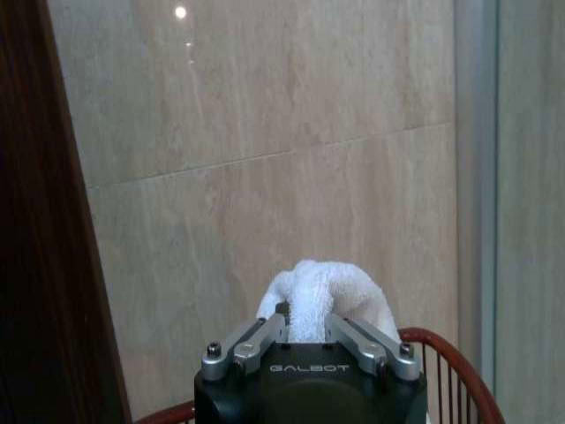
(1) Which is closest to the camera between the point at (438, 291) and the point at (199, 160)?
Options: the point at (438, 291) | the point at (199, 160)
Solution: the point at (199, 160)
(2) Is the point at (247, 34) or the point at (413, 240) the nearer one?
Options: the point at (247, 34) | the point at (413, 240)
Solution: the point at (247, 34)
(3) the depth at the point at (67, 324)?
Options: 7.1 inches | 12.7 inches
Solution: 12.7 inches
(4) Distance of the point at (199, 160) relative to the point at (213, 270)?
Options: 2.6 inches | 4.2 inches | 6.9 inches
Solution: 4.2 inches
